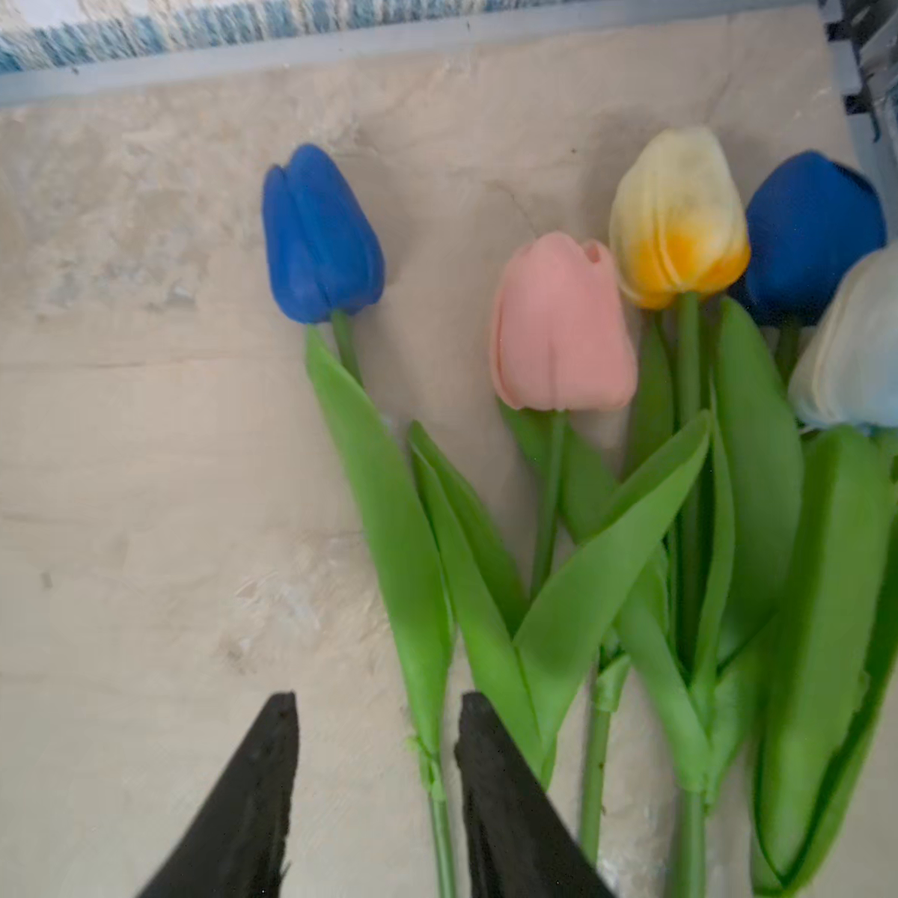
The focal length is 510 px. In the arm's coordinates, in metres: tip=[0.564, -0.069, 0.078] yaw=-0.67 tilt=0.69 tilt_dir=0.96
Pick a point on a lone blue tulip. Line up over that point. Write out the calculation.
Lone blue tulip: pixel (323, 233)
Spot straight below the gripper: (381, 668)
Error right in the picture: about -0.013 m
Error up in the picture: about 0.110 m
Picture right, in the arm's axes = (cos(yaw), sin(yaw)) = (cos(-0.67), sin(-0.67)) = (0.784, -0.621)
Picture up, in the arm's axes = (-sin(yaw), cos(yaw)) = (0.621, 0.784)
Move = error right * picture right + error up * picture up = -0.013 * (0.784, -0.621) + 0.110 * (0.621, 0.784) = (0.058, 0.094) m
Goal = tip + move = (0.564, -0.069) + (0.058, 0.094) = (0.622, 0.025) m
Distance to move = sqrt(0.058^2 + 0.094^2) = 0.110 m
Already lined up (within 0.02 m)? 0.110 >= 0.02, so no
